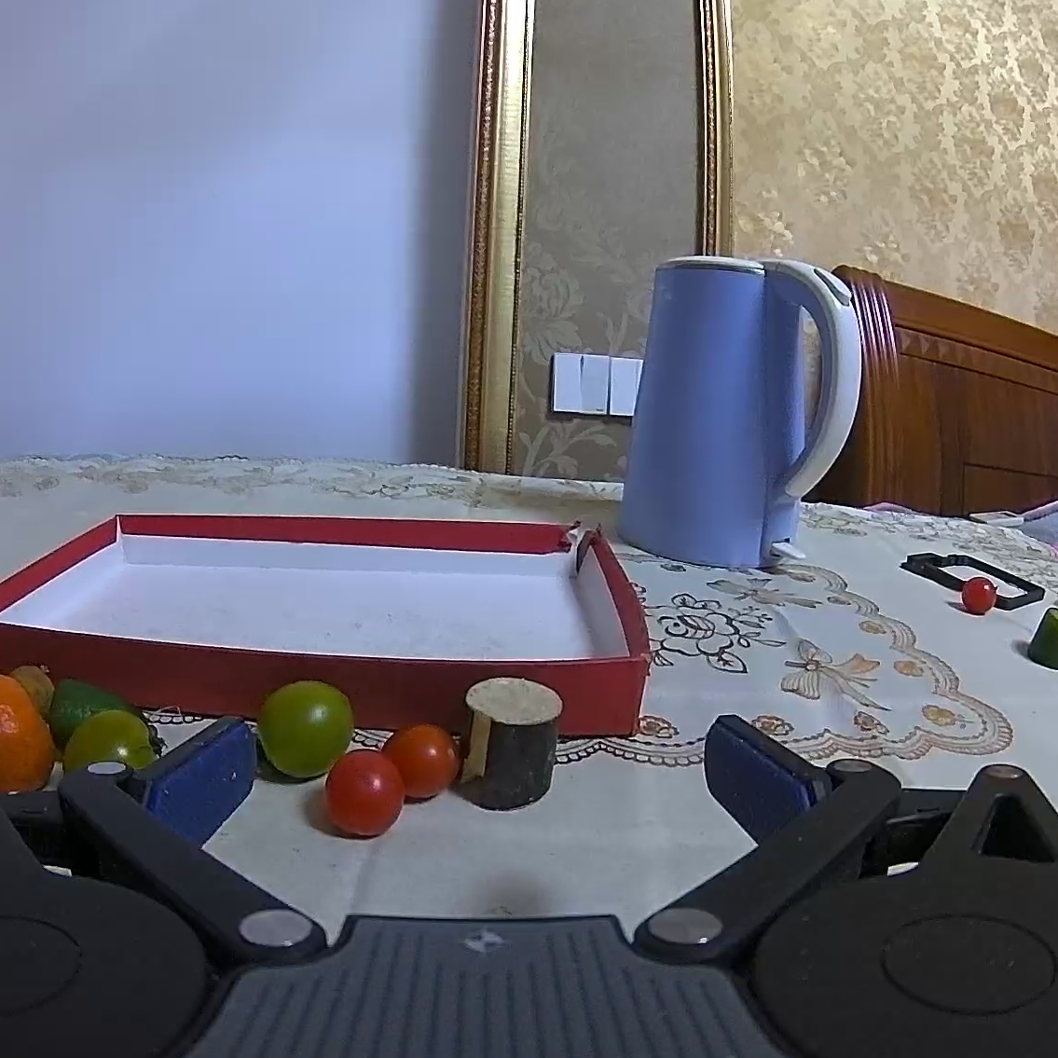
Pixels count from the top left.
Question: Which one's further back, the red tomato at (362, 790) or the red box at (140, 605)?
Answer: The red box

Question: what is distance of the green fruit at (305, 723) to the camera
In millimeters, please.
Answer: 232 mm

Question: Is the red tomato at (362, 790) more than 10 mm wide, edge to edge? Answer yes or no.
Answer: Yes

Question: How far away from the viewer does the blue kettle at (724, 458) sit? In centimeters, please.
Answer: 49 cm

